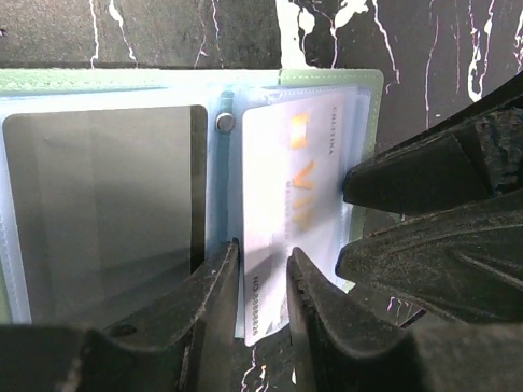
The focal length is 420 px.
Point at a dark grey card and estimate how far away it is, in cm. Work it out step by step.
Pixel: (108, 183)
Opposite edges: (18, 222), (205, 212)
Apparent size = √((205 − 18)² + (222 − 212)²) = 187 px
Real size ≈ 5.5 cm
Distance = focal length × real size / apparent size = 420 × 5.5 / 187 = 12.4 cm
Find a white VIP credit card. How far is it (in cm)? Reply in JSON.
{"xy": [292, 139], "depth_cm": 14.5}
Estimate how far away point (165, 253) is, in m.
0.137
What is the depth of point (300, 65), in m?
0.153
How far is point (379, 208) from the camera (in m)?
0.179
